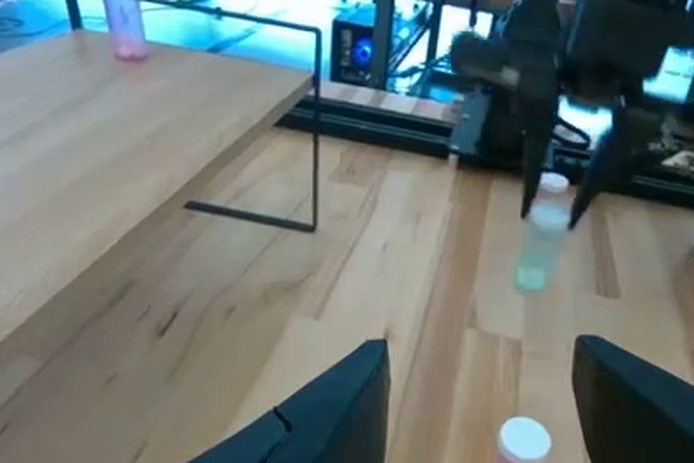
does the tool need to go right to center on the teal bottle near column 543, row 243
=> yes
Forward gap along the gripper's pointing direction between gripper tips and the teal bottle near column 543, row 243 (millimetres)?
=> The approach depth from the fingertips to the teal bottle near column 543, row 243 is about 295 millimetres.
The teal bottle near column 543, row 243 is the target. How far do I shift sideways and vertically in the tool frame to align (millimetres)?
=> Aligning the claw with the teal bottle near column 543, row 243 in the end effector's frame takes 72 millimetres to the right and 69 millimetres down.
